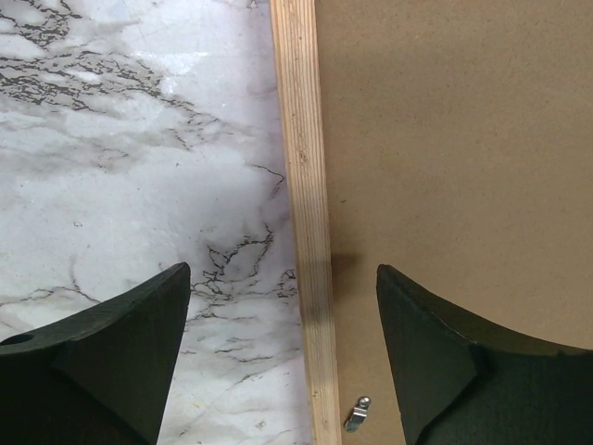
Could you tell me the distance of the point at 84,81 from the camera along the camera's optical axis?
0.141 m

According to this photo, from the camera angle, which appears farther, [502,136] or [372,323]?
[372,323]

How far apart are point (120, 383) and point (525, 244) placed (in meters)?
0.172

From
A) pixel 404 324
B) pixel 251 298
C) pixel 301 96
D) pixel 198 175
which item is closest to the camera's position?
pixel 404 324

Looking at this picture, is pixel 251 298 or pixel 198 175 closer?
pixel 198 175

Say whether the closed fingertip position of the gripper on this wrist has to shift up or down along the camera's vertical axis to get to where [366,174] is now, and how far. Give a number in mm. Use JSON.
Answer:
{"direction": "up", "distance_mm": 41}

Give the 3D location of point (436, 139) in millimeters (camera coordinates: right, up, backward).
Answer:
(56, 36, -149)

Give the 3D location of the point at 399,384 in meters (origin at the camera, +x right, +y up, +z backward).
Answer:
(0.032, -0.050, -0.115)

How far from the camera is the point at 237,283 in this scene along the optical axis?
0.575ft

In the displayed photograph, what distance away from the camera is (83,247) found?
0.538 feet

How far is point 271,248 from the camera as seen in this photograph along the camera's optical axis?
0.171 m

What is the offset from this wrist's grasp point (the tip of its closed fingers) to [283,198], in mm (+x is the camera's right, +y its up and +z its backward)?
(0, 31, -14)

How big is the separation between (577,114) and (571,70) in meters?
0.018

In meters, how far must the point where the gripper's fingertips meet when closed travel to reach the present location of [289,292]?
0.033

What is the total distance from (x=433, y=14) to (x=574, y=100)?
0.230 ft

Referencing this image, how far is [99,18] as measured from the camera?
0.135m

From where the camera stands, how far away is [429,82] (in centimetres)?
14.1

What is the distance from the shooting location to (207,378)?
19.3 cm

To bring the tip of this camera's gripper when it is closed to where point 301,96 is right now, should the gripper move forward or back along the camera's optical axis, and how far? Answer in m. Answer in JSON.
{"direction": "back", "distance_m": 0.018}

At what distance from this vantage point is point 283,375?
0.644 feet

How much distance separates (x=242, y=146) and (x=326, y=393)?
124mm

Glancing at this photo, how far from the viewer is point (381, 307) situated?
14.0 centimetres

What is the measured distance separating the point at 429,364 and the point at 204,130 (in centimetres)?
12.0

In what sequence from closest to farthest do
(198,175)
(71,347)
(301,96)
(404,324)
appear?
(71,347)
(404,324)
(301,96)
(198,175)

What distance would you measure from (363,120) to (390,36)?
3.2cm

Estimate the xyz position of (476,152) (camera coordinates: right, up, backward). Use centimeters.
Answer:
(7.4, 3.1, -15.2)

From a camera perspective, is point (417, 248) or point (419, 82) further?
point (417, 248)
